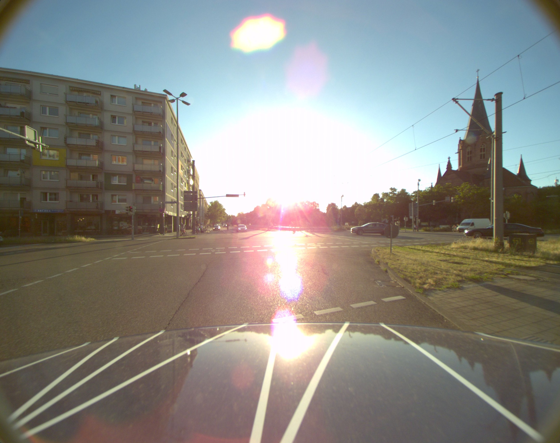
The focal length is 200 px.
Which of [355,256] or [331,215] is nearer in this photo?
[355,256]

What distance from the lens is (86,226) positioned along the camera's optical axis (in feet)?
109

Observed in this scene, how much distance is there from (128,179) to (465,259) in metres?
36.5

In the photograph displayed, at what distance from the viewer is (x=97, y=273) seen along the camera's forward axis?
666cm

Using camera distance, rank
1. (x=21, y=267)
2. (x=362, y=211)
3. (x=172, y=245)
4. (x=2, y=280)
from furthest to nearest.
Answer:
1. (x=362, y=211)
2. (x=172, y=245)
3. (x=21, y=267)
4. (x=2, y=280)

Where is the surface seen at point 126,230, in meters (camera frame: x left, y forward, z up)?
(23.65, 30.12, -0.99)

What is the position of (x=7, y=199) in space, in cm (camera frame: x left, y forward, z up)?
(3472, 2492, 304)

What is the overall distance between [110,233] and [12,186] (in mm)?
10920

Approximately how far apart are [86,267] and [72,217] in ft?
92.5

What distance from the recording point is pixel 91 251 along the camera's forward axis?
38.5 feet

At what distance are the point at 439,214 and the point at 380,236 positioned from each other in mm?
61137

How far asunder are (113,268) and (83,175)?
30.3 meters

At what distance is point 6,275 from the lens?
22.0 feet

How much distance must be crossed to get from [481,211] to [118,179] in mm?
82855

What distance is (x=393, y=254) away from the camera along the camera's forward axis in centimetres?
890

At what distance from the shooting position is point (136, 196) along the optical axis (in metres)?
28.9

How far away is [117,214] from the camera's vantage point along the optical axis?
91.3 ft

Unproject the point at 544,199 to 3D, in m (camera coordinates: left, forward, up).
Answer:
(-78.81, 58.80, 7.11)

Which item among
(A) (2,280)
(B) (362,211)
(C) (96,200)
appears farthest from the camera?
(B) (362,211)

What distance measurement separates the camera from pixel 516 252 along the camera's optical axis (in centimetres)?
829

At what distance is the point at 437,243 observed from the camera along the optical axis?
45.3 feet

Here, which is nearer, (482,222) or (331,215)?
(482,222)

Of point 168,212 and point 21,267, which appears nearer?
point 21,267
